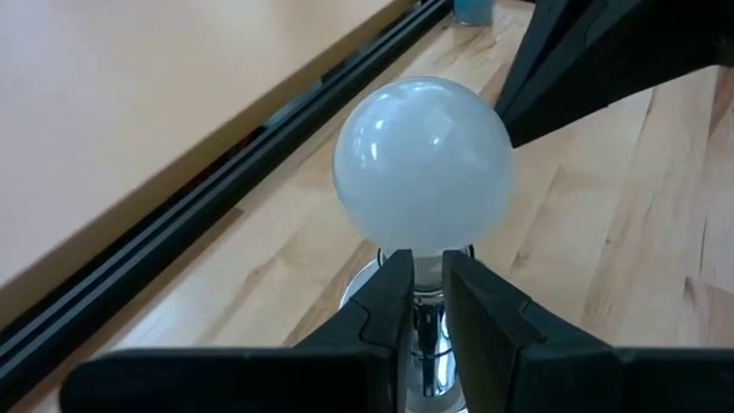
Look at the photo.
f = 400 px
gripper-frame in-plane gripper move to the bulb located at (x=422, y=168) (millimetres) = 2 to the left, 28 up
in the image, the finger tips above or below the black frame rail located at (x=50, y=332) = above
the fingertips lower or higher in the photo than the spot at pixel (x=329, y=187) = lower
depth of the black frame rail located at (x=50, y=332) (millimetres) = 217
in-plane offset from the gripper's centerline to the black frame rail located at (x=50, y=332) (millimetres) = 201 to the left, 89 down
